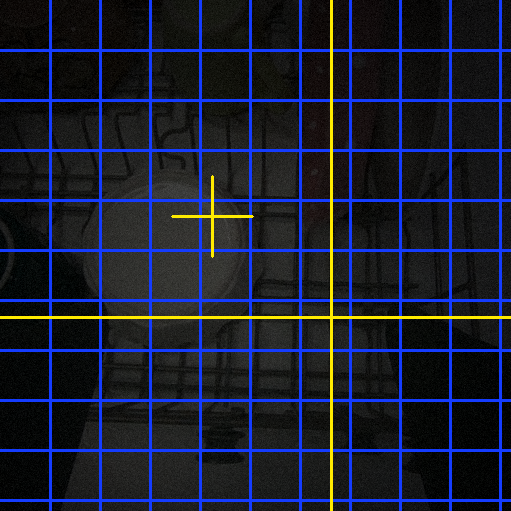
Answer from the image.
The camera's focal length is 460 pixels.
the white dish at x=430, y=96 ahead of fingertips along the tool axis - 15cm
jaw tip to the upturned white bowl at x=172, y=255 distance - 19cm
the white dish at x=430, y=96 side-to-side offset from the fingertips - Right 10cm
